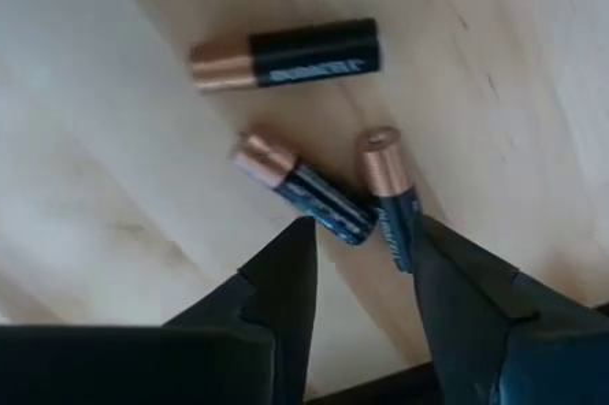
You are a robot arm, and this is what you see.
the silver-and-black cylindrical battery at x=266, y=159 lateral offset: left: 1.0 inches
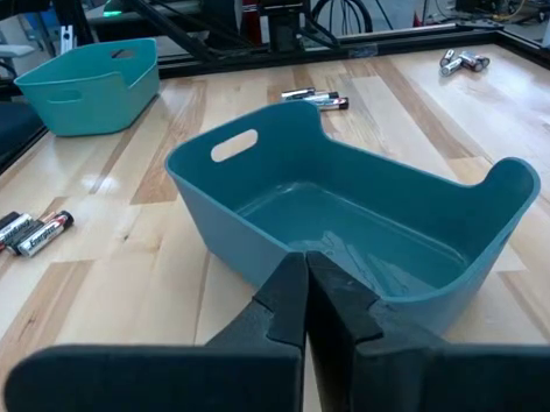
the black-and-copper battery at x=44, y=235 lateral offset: left: 7.9 inches
